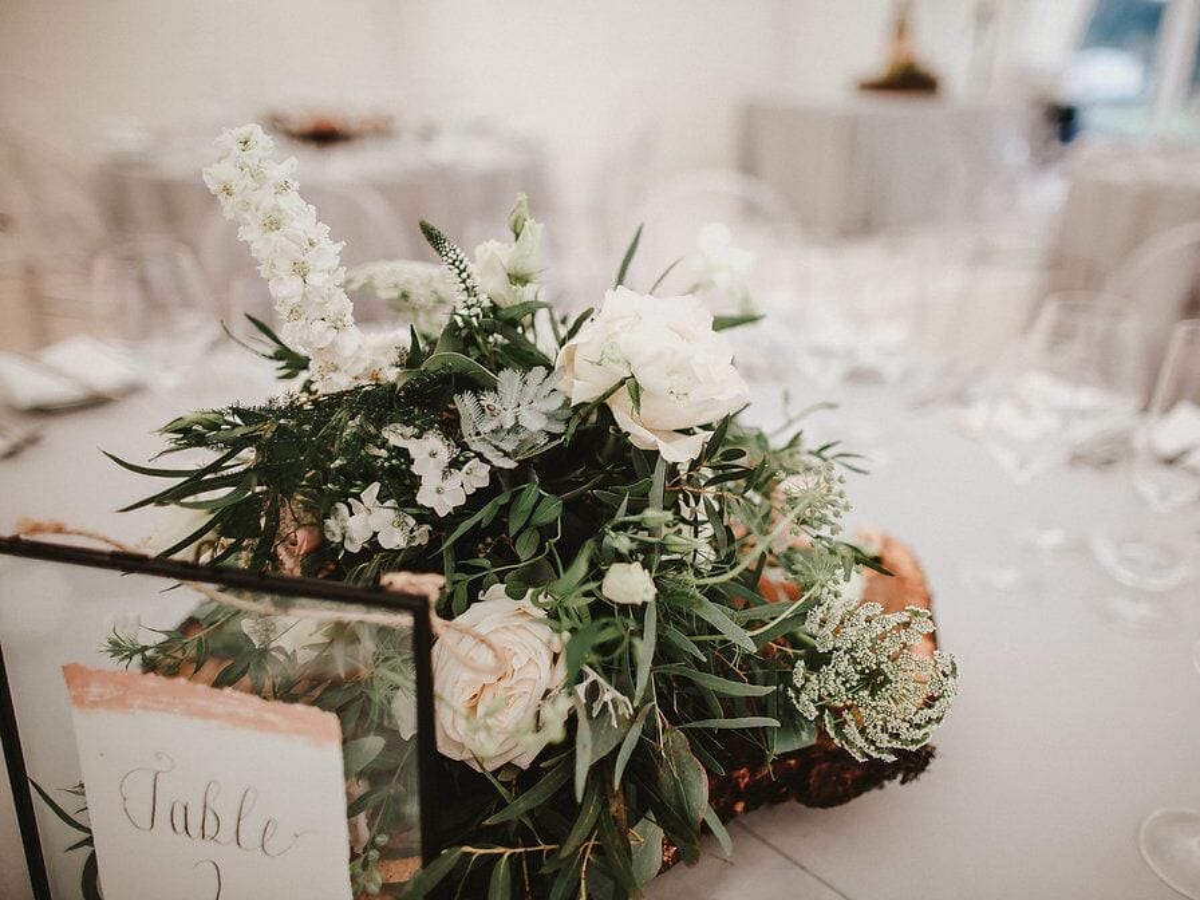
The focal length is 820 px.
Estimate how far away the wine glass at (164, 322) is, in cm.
114.8
